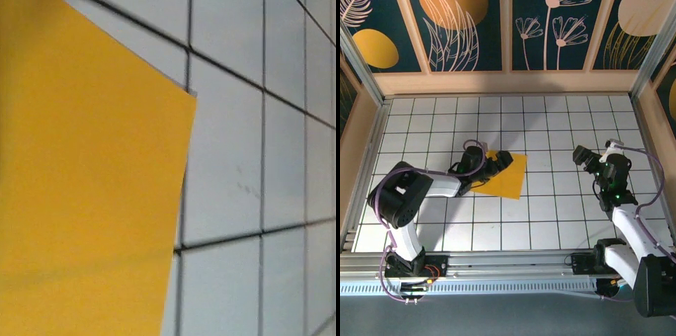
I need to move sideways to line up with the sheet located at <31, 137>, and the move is 3.8 centimeters left.
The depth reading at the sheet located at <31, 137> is 12.5 centimeters.
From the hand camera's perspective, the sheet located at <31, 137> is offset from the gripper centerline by 1.4 centimeters up.
